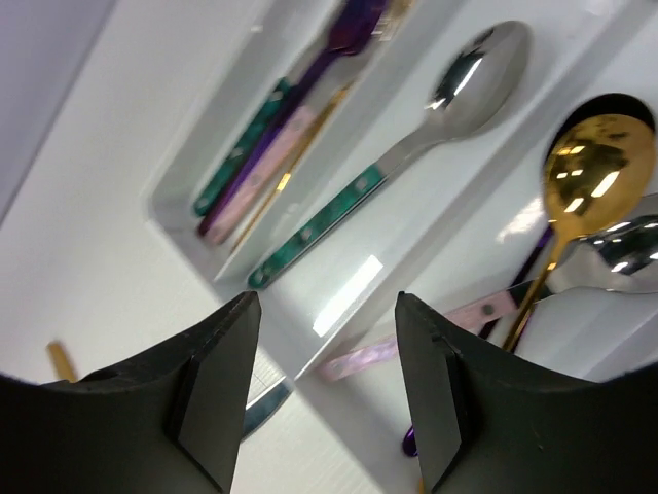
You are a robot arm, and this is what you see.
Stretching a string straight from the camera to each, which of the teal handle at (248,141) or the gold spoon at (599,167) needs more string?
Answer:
the teal handle
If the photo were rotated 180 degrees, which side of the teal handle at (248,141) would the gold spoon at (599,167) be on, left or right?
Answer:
left
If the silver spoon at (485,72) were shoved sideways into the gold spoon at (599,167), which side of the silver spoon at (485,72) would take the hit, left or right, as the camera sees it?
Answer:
right
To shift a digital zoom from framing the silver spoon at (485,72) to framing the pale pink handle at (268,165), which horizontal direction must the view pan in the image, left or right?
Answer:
left
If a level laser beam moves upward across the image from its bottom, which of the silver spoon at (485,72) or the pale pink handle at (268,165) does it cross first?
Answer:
the pale pink handle
